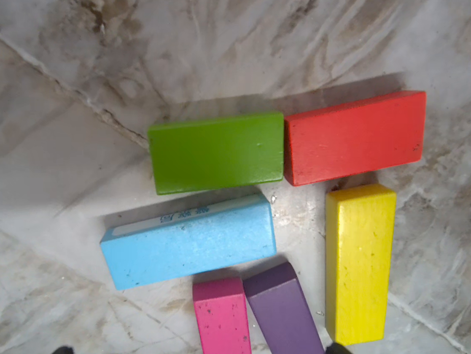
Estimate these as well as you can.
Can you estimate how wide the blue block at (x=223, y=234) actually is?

Roughly 3.1 centimeters

